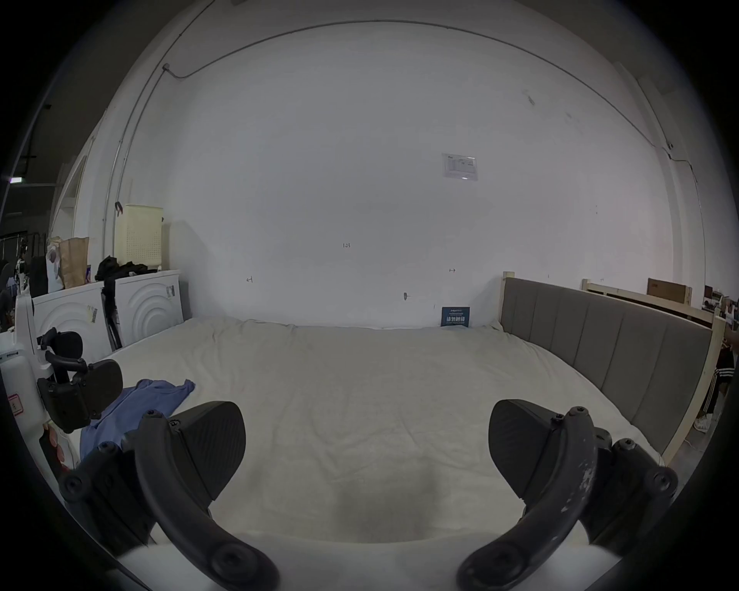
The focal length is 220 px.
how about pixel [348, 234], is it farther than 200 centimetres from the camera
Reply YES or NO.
NO
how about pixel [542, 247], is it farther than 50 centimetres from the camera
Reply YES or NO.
YES
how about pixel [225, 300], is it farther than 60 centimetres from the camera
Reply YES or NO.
YES
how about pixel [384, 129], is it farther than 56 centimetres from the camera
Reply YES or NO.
YES
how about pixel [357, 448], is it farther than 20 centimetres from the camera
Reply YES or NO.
YES
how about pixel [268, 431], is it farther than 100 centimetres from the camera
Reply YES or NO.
NO
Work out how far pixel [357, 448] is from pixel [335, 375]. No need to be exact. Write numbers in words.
thirty-two centimetres
